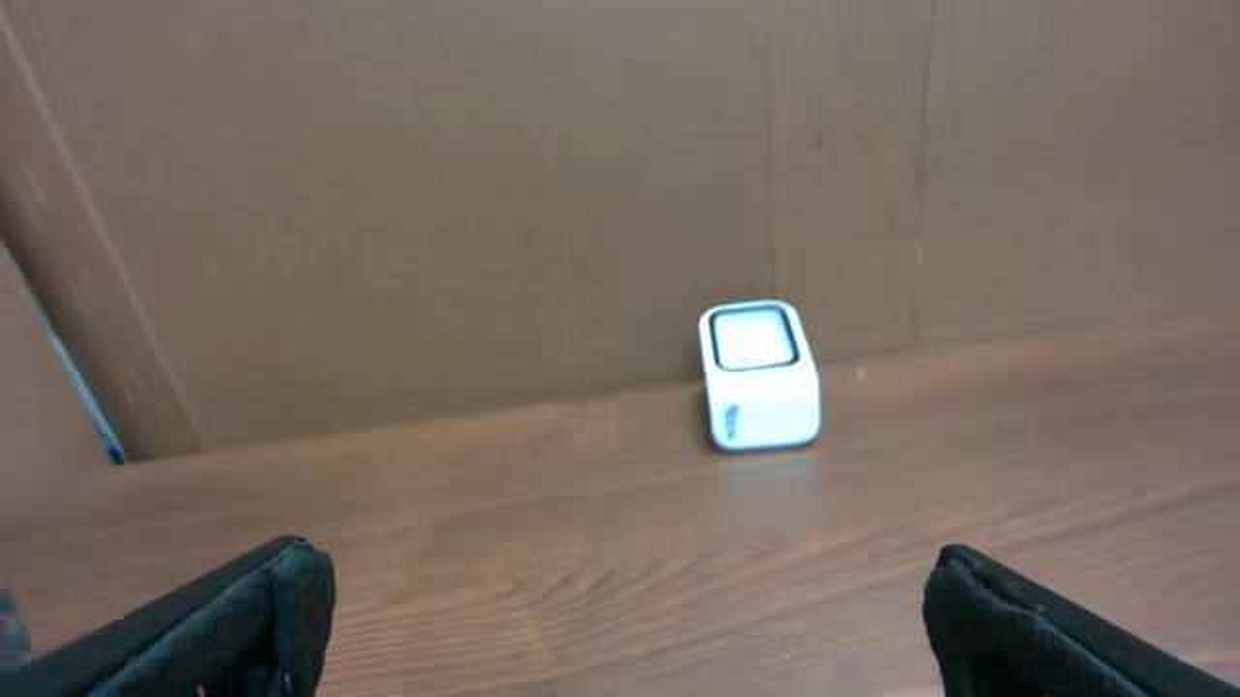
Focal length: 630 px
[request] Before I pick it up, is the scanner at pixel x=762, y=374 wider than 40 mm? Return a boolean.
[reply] True
